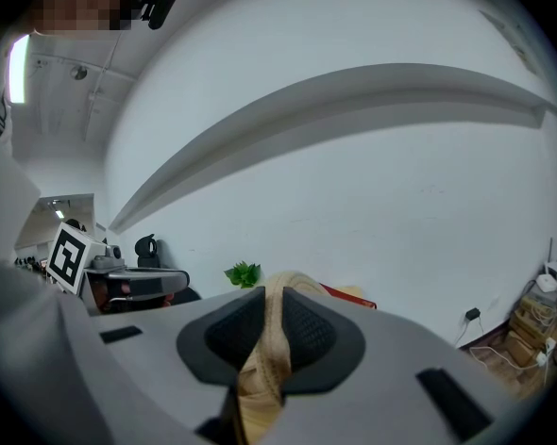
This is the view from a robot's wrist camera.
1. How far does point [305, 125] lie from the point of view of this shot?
50.2 cm
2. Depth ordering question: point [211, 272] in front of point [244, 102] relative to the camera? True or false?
false
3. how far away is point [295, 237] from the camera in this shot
58.9 cm
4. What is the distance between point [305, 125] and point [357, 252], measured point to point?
54.1 cm
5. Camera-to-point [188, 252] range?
86.1 cm
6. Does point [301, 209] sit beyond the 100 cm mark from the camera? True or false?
false
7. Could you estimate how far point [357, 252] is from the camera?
51.1 cm
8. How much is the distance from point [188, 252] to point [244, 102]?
92.0 cm
